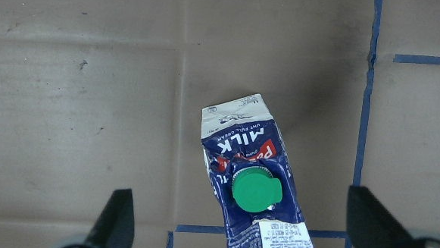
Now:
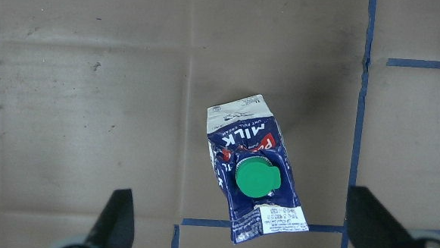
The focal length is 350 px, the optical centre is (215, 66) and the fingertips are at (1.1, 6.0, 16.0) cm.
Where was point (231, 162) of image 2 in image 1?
[227, 173]
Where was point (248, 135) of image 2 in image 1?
[245, 141]
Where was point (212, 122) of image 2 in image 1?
[207, 125]
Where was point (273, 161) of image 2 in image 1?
[273, 171]
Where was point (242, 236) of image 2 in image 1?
out of view
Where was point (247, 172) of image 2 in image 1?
[245, 184]
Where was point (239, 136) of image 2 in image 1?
[236, 142]
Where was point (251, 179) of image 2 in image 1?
[249, 192]
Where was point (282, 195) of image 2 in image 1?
[283, 209]
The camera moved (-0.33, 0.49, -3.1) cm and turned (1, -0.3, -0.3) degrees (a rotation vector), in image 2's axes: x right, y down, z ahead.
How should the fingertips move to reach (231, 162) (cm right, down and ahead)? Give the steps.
In image 1: (227, 173)
Lens distortion: small
Corrected for the turn = (227, 173) rotated by (-1, 0.3, 0.3) degrees = (228, 180)
Parallax in y = 180 - 162 = 18 px
Pixels from centre = 180 - 66 = 114 px
Depth = (focal length × move down - pixels from centre × move ahead) / parallax = (350 × 0.49 - 114 × (-3.1)) / 18 = (171.5 - (-353.4)) / 18 = 524.9 / 18 = 29.2 cm
Right of the camera = (x - centre x) × depth / focal length = (231 - 215) × 29.2 / 350 = 1.3 cm
Down from the camera = (y - centre y) × depth / focal length = (162 - 66) × 29.2 / 350 = 8.0 cm
From the fingertips = (right, down, depth) - fingertips = (1.3, 8.0, 29.2) - (1.1, 6.0, 16.0) = (0.2, 2.0, 13.2) cm
Between the fingers? no
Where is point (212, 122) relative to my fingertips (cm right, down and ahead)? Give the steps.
In image 1: (207, 125)
Lens distortion: small
Corrected for the turn = (207, 125) rotated by (-1, 0.3, 0.3) degrees = (208, 131)
Parallax in y = 131 - 122 = 9 px, too small to triangulate
Estimated depth ≈ 40.1 cm
Right of the camera = (x - centre x) × depth / focal length = (212 - 215) × 40.1 / 350 = -0.3 cm
Down from the camera = (y - centre y) × depth / focal length = (122 - 66) × 40.1 / 350 = 6.4 cm
From the fingertips = (right, down, depth) - fingertips = (-0.3, 6.4, 40.1) - (1.1, 6.0, 16.0) = (-1.4, 0.4, 24.1) cm
Between the fingers? no
